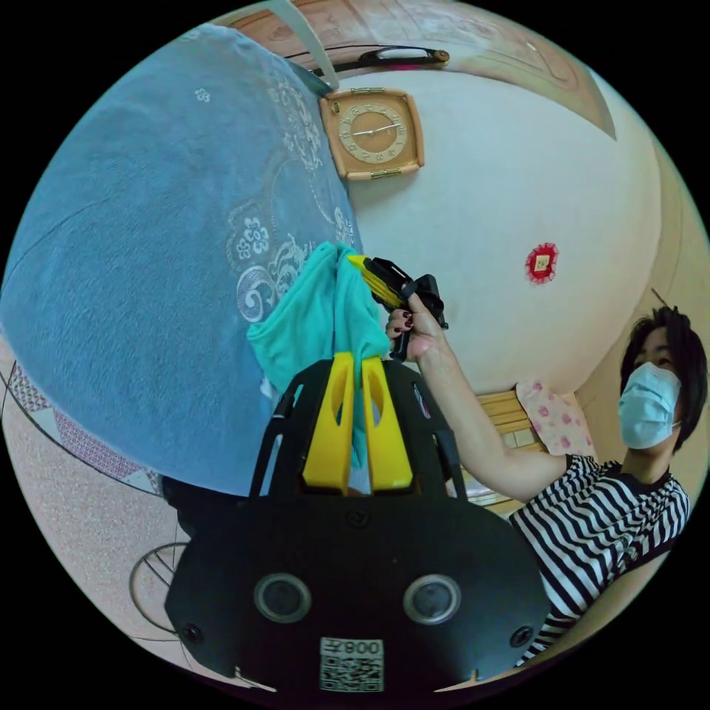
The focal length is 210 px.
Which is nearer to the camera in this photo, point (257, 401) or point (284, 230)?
point (257, 401)

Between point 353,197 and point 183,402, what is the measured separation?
1.105 meters

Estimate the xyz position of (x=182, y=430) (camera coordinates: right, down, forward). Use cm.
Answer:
(-11.5, 4.5, 10.1)

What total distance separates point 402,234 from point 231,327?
110.5 cm

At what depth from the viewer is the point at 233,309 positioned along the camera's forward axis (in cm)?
15.9

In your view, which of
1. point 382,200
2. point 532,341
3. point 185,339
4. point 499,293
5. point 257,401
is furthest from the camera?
point 532,341

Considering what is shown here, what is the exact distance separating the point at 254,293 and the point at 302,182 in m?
0.330

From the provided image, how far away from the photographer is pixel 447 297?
50.23 inches

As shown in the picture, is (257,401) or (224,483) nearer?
(224,483)

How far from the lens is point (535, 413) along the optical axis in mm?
1775

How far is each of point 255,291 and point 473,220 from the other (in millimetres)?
1198

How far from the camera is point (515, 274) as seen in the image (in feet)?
3.490

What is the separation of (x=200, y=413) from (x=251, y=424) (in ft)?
0.177

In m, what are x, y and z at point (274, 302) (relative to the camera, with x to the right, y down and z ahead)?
(-0.098, -0.068, 0.225)

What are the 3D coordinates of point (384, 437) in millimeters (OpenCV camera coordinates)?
(10, 29, 75)

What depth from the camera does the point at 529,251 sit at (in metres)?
0.920

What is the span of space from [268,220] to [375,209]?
2.975ft

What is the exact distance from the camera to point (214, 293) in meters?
0.138

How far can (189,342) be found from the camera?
0.373ft

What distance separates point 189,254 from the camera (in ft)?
0.359

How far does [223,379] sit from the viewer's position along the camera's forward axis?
0.468ft

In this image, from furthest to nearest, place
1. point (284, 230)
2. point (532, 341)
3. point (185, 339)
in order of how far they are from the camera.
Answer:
point (532, 341), point (284, 230), point (185, 339)

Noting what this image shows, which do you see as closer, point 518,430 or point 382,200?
point 382,200
